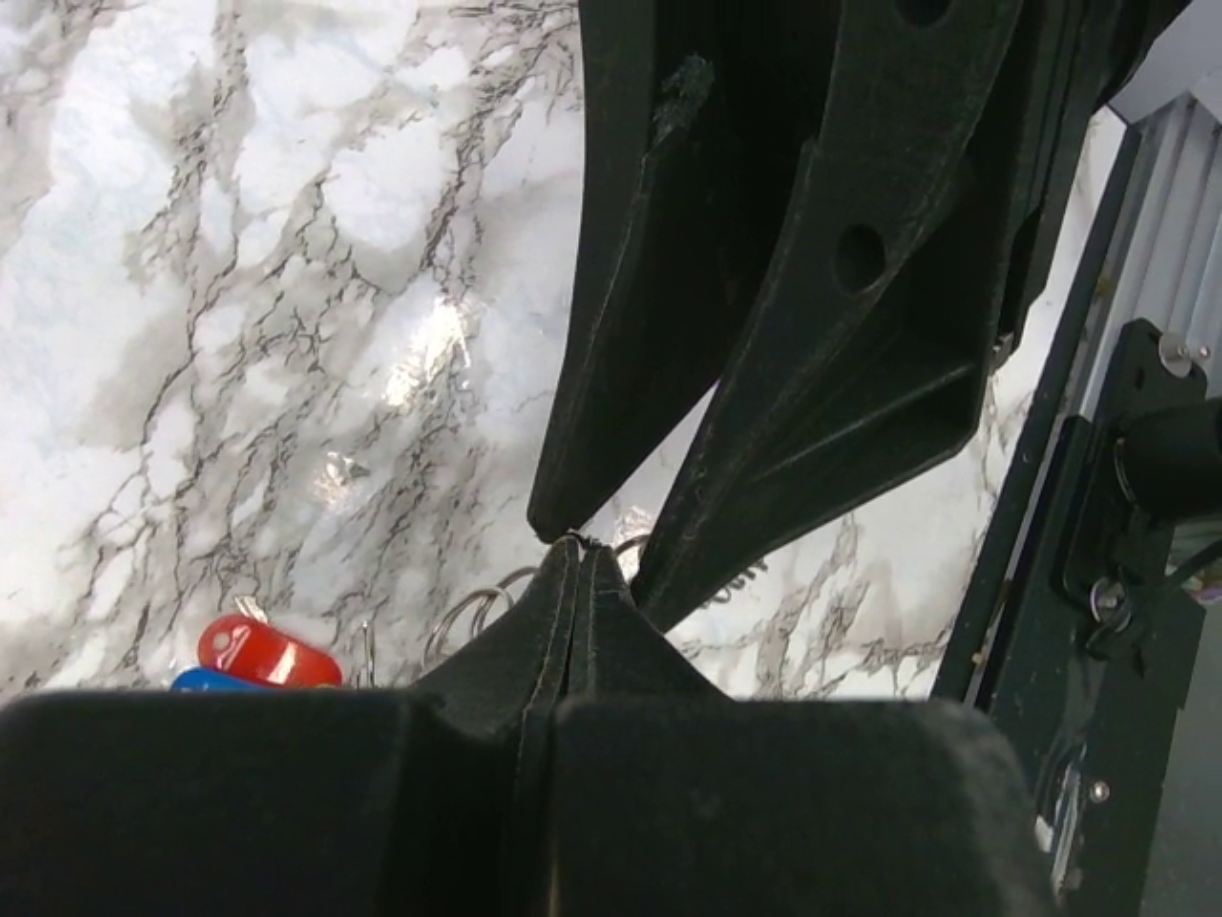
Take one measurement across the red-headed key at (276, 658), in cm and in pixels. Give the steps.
Physical size: about 4.8 cm
Edge pixels: (203, 634), (343, 680)
Apparent size = sqrt((343 - 203)^2 + (680 - 634)^2) = 147 px
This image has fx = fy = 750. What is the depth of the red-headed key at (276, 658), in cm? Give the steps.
Depth = focal length * physical size / apparent size = 750 * 4.8 / 147 = 24.5 cm
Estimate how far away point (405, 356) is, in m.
0.295
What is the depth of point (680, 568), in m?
0.133
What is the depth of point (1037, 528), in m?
0.406
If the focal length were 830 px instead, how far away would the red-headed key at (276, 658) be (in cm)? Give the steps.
Depth = focal length * physical size / apparent size = 830 * 4.8 / 147 = 27.1 cm
